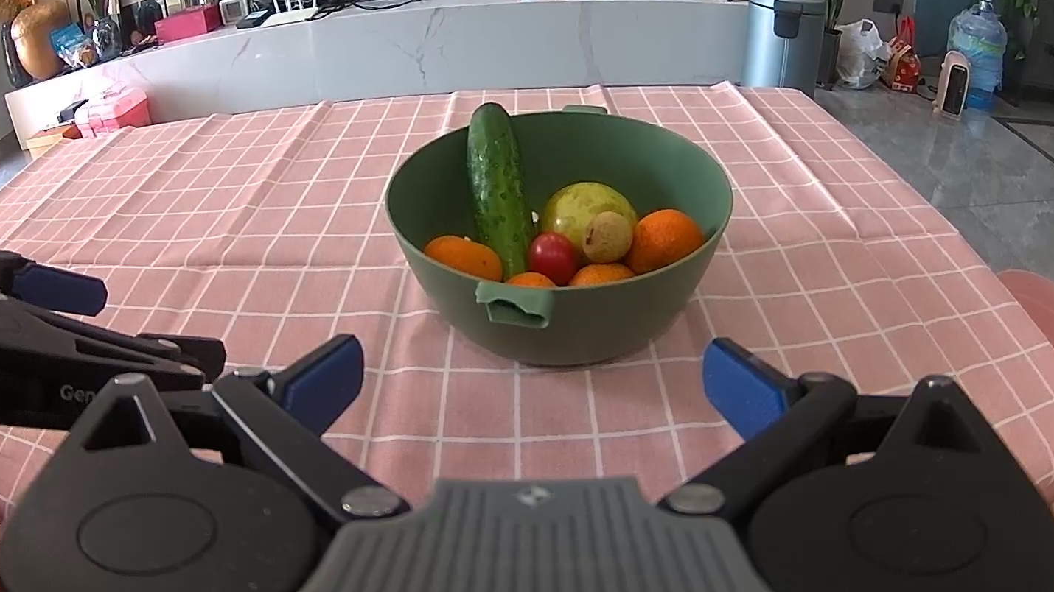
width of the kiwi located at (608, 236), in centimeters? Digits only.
2.5
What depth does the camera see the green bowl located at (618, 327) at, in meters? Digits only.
0.251
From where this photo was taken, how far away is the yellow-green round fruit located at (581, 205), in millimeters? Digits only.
317
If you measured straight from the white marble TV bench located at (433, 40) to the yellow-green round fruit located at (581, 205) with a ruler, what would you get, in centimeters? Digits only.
153.4
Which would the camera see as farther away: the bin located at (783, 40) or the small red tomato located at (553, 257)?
bin
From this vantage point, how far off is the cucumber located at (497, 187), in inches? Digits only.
12.9
